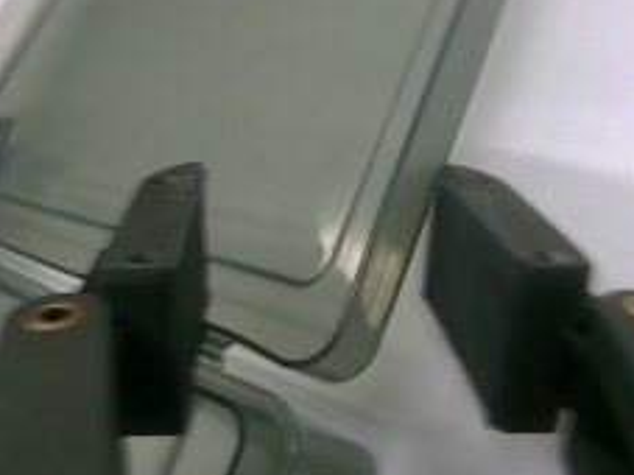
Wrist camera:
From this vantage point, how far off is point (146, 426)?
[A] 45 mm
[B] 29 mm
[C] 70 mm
C
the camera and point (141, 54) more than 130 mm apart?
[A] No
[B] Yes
B
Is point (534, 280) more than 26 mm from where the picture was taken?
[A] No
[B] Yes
B
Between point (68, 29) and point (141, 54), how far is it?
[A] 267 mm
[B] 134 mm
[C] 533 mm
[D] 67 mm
D
